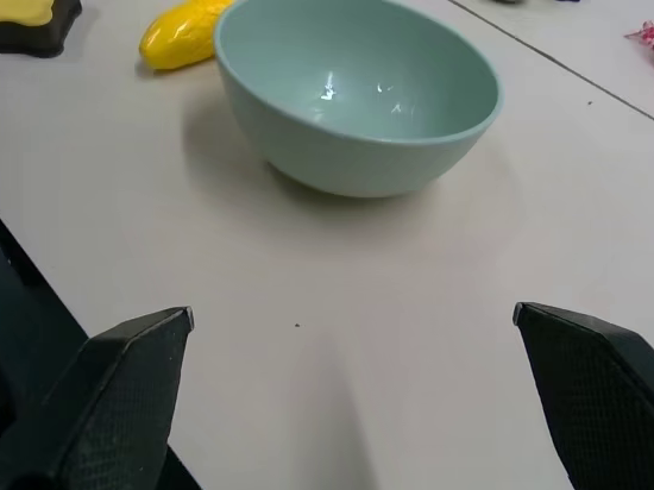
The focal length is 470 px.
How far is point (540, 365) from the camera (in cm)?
9.3
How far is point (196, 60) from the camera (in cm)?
28.1
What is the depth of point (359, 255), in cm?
21.4
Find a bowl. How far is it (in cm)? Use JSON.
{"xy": [356, 95], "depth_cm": 26.6}
